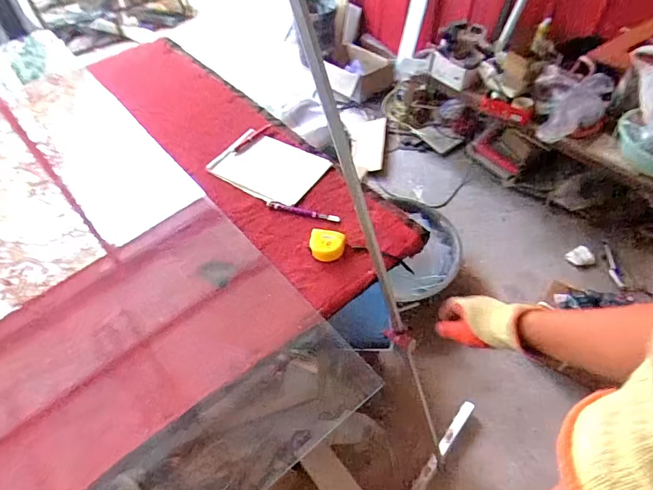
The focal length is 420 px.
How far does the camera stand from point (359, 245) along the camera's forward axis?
0.879m

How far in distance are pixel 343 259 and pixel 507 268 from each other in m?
1.442

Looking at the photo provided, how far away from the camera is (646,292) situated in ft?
6.170

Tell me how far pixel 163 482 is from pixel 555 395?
55.09 inches

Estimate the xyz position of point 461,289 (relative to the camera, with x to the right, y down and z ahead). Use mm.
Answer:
(618, 205, 1898)

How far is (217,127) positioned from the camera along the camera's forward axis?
124.7 cm

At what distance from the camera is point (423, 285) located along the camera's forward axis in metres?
1.728

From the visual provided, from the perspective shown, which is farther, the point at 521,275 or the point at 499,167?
the point at 499,167

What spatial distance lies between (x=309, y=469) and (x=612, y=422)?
138.3 centimetres

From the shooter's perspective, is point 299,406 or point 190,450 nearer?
point 190,450

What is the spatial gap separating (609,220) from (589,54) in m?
0.882

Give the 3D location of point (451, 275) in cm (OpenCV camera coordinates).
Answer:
(54.9, 13.2, 182.4)

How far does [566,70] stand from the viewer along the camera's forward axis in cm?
221.3

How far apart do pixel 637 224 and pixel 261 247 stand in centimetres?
207.2

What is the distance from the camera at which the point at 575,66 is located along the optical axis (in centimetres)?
221.1

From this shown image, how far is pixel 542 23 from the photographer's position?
7.877 feet

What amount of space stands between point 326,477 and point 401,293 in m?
0.717

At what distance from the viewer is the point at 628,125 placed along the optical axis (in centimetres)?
176.5

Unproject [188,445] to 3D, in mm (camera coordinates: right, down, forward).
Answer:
(-424, 617, 1280)

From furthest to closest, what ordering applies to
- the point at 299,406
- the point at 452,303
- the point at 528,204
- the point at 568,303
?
the point at 528,204, the point at 568,303, the point at 299,406, the point at 452,303

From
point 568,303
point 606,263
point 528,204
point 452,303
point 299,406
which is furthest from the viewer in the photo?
point 528,204

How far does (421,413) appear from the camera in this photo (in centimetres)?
152.2

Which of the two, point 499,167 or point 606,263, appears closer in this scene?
point 606,263
